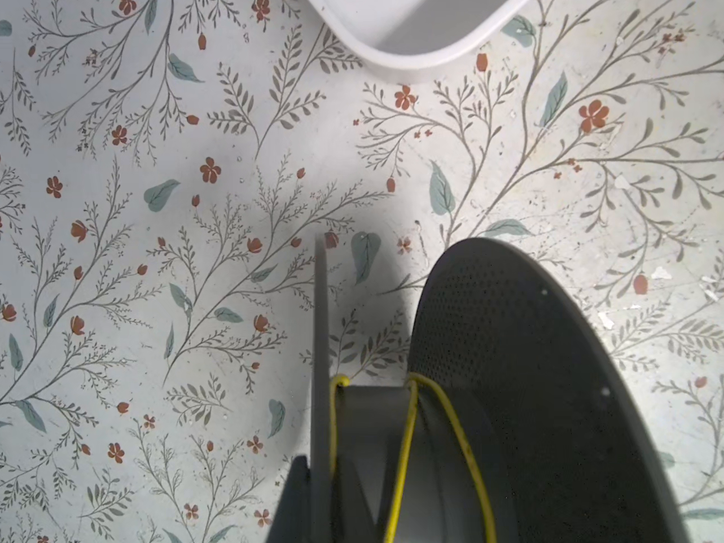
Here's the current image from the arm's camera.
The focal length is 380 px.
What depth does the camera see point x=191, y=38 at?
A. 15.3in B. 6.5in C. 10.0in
C.
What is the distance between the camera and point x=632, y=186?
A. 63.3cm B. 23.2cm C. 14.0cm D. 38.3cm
B.
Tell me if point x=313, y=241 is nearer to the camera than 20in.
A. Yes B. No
A.
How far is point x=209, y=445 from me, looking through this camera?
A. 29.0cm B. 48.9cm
A.
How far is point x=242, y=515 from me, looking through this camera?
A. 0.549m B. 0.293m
B.
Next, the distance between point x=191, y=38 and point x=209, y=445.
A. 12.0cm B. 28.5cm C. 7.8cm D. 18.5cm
B.
